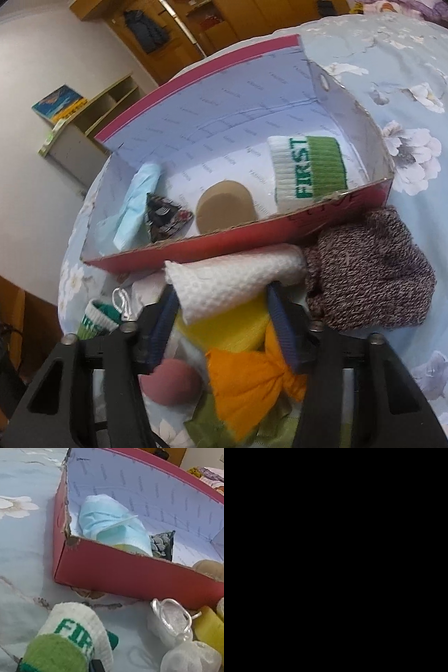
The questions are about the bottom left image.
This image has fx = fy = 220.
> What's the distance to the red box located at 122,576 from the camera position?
~16.6 cm
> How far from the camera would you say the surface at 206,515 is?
~33.8 cm
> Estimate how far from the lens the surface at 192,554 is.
~30.2 cm
